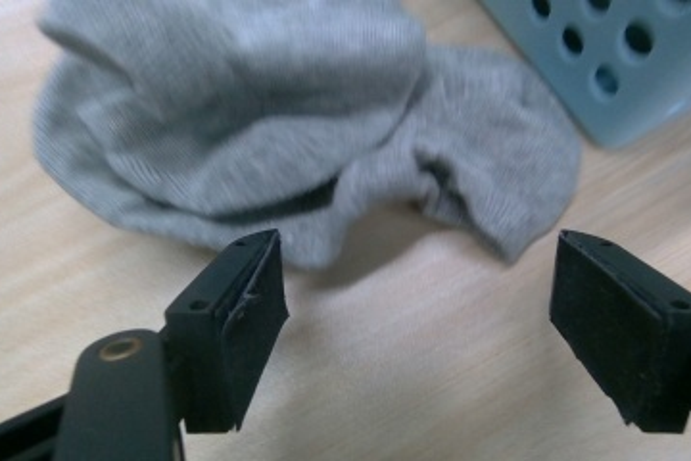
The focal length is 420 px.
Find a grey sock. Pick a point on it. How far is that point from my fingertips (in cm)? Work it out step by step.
Where the fingertips would meet: at (413, 258), depth ≈ 11.4 cm
Grey sock: at (260, 123), depth ≈ 10.8 cm
Forward = object depth - fingertip depth = 10.8 - 11.4 = -0.6 cm
Right of the fingertips ≈ -4.0 cm
Down from the fingertips ≈ -3.5 cm
Total distance = √(forward² + right² + down²) = √((-0.6)² + (-4.0)² + (-3.5)²) = 5.3 cm
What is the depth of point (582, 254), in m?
0.083
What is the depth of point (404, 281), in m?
0.119
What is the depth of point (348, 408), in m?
0.109
